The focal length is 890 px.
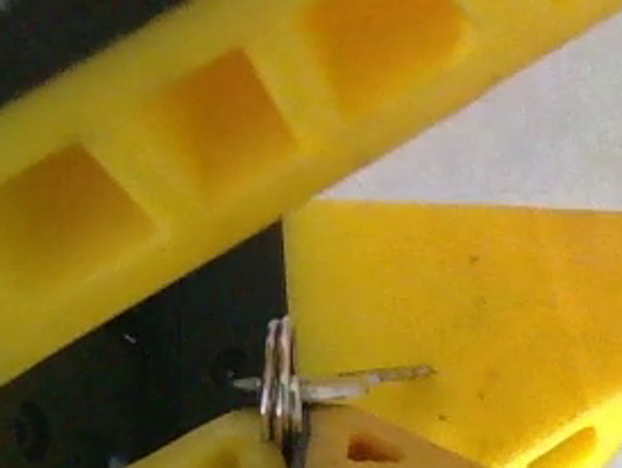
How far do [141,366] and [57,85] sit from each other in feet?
0.30

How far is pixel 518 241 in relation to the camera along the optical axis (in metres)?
0.12

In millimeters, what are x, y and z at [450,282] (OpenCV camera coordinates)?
(19, 6, 125)

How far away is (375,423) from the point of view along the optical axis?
8.7 centimetres

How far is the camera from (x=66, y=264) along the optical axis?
2.21 inches

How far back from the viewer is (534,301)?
0.12 metres

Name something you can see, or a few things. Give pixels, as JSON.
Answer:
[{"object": "key", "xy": [289, 378]}]

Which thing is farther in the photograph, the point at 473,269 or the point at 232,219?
the point at 473,269

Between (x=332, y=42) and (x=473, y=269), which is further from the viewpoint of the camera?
(x=473, y=269)

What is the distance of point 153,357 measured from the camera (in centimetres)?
13.4

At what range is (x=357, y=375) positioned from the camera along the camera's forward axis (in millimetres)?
118

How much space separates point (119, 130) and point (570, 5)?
1.18 inches

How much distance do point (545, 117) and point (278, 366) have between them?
16.2 centimetres

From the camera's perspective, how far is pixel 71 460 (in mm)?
108

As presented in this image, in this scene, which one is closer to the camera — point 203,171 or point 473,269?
point 203,171

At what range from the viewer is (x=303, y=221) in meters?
0.14

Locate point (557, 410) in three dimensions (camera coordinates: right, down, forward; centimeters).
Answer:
(3.0, 2.1, 11.2)
